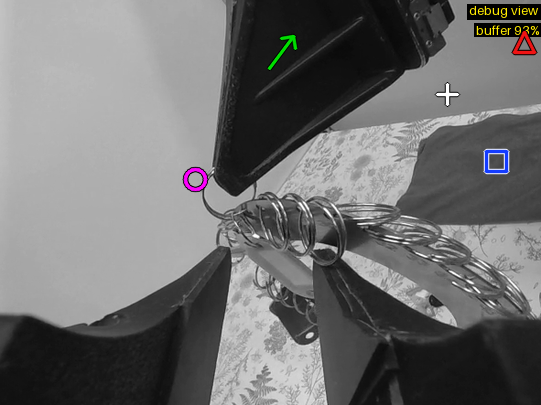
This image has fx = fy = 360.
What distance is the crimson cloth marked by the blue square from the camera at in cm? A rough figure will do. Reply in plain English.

It's about 53 centimetres away.

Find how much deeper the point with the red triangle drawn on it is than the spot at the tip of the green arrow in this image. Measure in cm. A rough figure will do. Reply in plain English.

by 44 centimetres

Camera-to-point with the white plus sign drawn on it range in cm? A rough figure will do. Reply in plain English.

Roughly 72 centimetres from the viewpoint.

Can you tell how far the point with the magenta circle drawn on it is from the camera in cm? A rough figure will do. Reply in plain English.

84 centimetres.

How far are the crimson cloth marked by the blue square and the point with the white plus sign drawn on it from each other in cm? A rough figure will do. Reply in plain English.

Roughly 24 centimetres in a straight line.

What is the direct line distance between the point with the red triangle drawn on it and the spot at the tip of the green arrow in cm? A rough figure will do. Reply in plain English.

About 63 centimetres apart.

